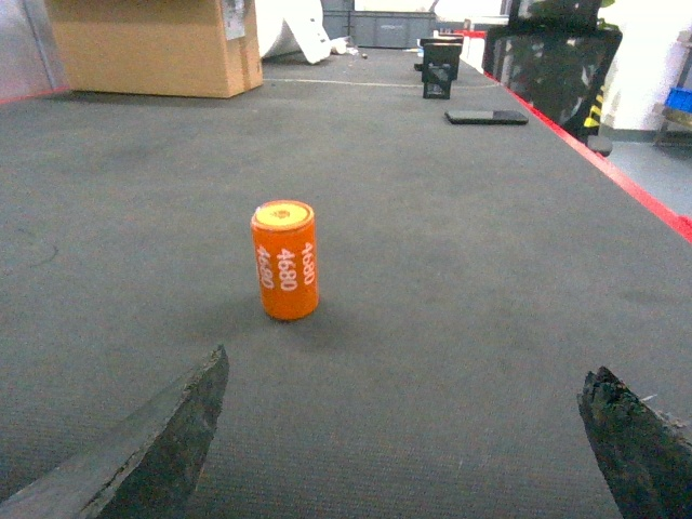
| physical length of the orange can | 91 millimeters |
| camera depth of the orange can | 300 millimeters |
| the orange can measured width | 43 millimeters |
